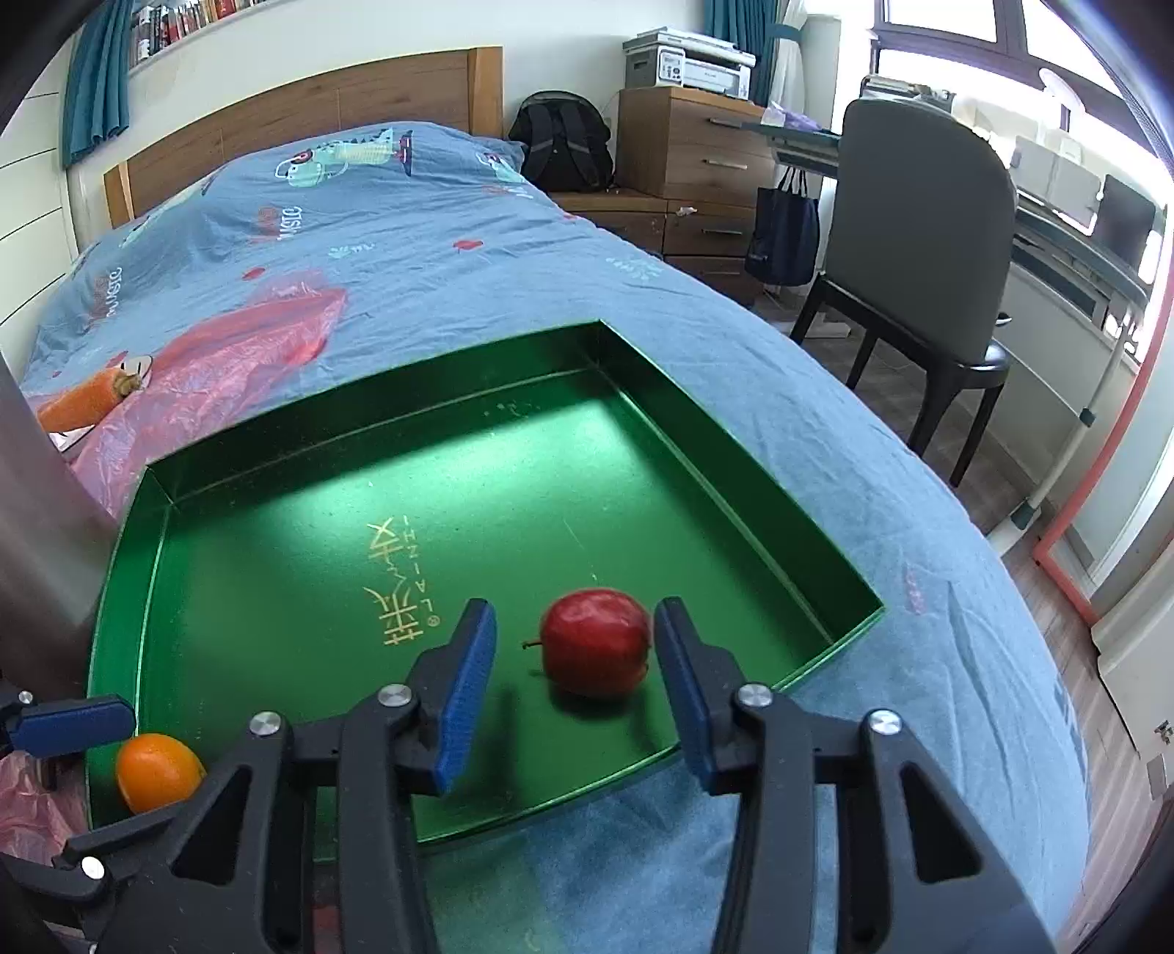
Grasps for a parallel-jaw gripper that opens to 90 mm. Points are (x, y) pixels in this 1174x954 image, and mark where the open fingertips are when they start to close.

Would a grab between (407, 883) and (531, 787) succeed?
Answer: No

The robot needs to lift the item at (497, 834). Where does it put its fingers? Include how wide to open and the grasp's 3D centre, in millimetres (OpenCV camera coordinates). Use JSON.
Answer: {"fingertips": [[527, 772], [566, 852]], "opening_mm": 27, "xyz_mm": [-8, 88, 101]}

